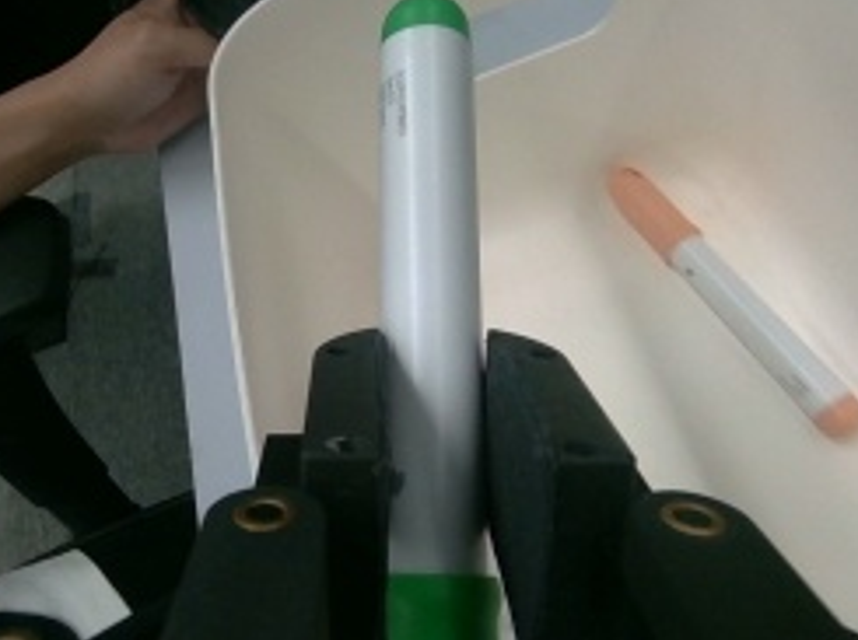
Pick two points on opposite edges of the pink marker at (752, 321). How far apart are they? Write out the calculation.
True size ≈ 13.4 cm
Opposite edges: (612, 171), (853, 429)
Size in pixels = √((853 − 612)² + (429 − 171)²) = 353 px
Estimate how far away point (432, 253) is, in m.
0.11
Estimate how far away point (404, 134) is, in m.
0.12
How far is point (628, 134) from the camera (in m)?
0.31
